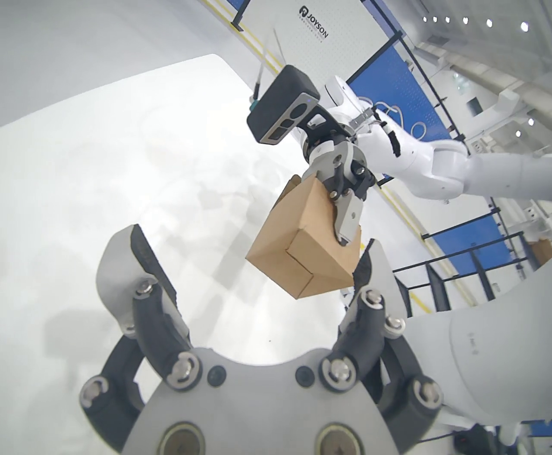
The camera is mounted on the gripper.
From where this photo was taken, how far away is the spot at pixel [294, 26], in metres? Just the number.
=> 2.17
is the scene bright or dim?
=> bright
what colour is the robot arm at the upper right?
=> The arm is white.
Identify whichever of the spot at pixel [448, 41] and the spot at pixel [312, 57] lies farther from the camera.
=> spot at pixel [448, 41]
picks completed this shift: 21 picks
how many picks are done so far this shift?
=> 21 picks
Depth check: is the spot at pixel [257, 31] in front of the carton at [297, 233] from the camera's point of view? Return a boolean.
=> False
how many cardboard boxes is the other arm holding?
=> one
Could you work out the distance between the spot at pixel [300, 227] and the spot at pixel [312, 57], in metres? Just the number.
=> 3.02
